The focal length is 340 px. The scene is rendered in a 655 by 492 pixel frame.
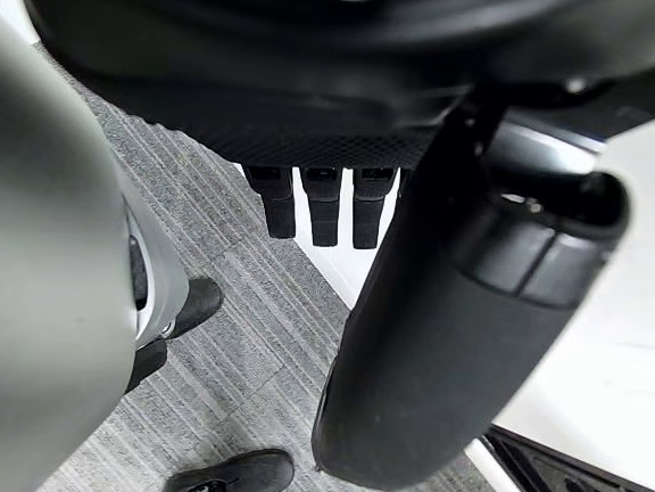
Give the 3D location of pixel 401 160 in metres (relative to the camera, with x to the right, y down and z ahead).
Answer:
(0.018, -0.020, 0.081)

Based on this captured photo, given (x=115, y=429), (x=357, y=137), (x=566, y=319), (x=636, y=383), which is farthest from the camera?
(x=115, y=429)

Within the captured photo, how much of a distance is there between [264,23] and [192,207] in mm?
578

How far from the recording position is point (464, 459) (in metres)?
0.591

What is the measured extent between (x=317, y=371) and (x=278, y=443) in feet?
0.418

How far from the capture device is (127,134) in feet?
1.898

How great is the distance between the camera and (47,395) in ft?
0.331

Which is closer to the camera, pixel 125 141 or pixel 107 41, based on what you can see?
pixel 107 41

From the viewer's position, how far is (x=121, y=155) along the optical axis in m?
0.571

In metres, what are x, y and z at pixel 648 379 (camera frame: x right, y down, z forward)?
(0.179, 0.074, 0.176)

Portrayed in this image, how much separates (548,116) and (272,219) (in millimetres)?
120

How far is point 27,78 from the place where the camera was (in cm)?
10.3

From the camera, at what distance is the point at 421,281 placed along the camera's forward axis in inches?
1.79

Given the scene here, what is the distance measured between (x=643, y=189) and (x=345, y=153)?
0.124 metres

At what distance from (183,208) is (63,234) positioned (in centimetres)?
49.9

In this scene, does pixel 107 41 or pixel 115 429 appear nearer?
pixel 107 41

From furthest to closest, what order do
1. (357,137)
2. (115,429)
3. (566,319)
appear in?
(115,429), (357,137), (566,319)

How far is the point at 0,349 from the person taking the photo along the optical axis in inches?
3.37

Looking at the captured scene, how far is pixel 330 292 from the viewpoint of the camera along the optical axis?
60.2 centimetres

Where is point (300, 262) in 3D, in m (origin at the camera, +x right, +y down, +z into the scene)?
(-0.045, 0.029, 0.600)

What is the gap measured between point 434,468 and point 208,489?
1.816ft

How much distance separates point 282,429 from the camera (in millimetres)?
543
